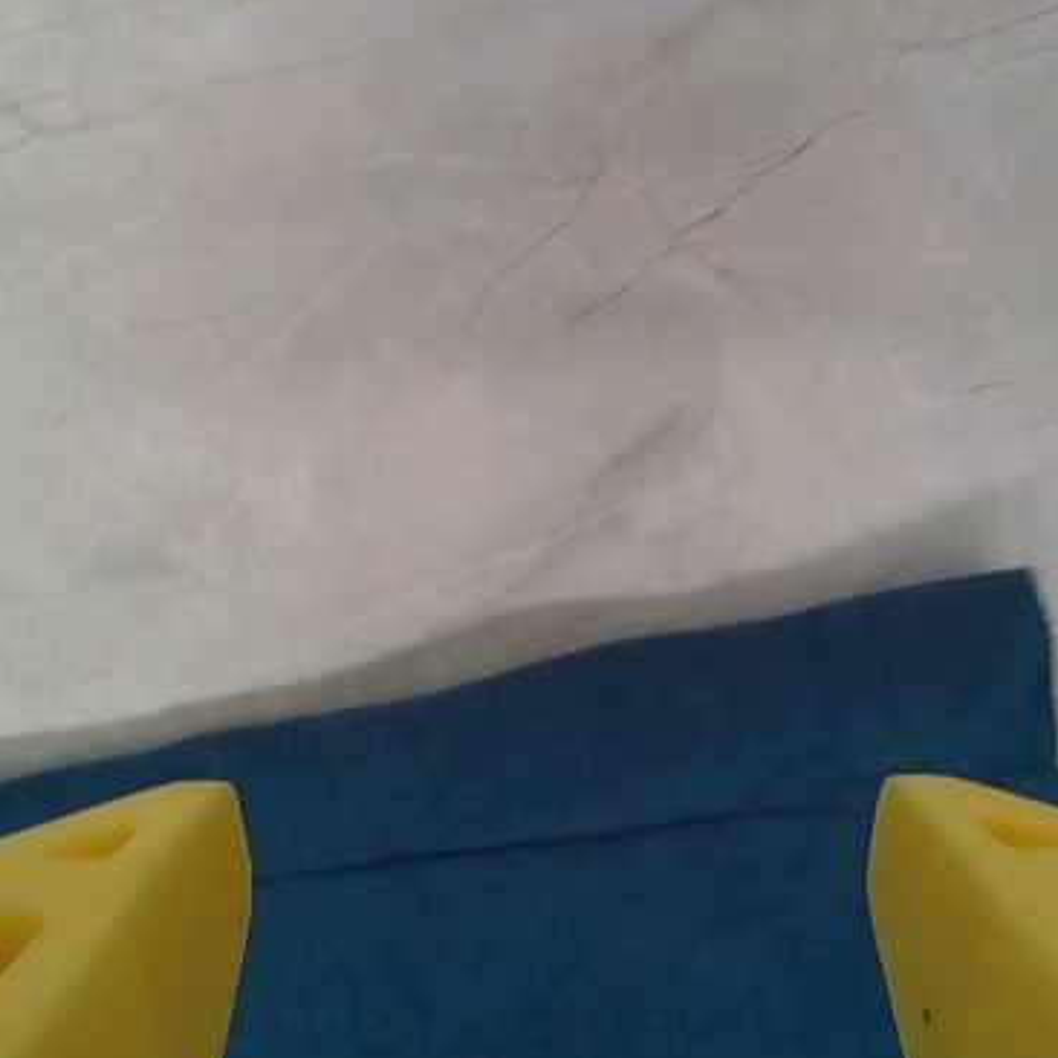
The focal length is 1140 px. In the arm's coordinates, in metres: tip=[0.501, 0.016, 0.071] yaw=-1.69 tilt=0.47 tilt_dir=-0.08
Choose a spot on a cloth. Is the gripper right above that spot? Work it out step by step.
Cloth: pixel (568, 877)
Where the gripper would land: (563, 687)
Offset right in the picture ~ 0.001 m
Offset up in the picture ~ -0.025 m
Picture right, in the arm's axes = (cos(yaw), sin(yaw)) = (cos(-1.69), sin(-1.69)) = (-0.119, -0.993)
Picture up, in the arm's axes = (-sin(yaw), cos(yaw)) = (0.993, -0.119)
Move = offset right * picture right + offset up * picture up = 0.001 * (-0.119, -0.993) + (-0.025) * (0.993, -0.119) = (-0.025, 0.002) m
Goal = tip + move = (0.501, 0.016) + (-0.025, 0.002) = (0.476, 0.018) m
Distance to move = sqrt((-0.025)**2 + 0.002**2) = 0.025 m
Lined up (within 0.02 m)? 0.025 >= 0.02, so no
